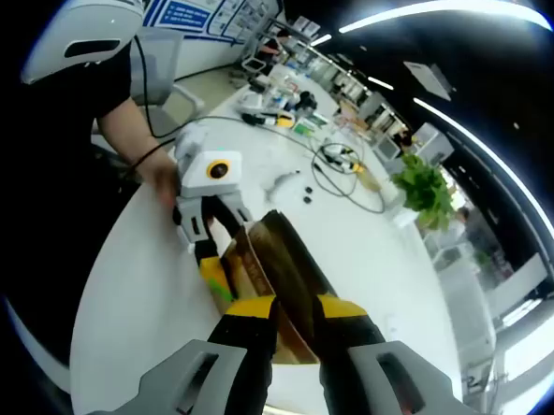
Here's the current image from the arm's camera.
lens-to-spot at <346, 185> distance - 726 mm
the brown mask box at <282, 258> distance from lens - 147 mm
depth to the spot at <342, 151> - 853 mm
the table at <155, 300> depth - 198 mm
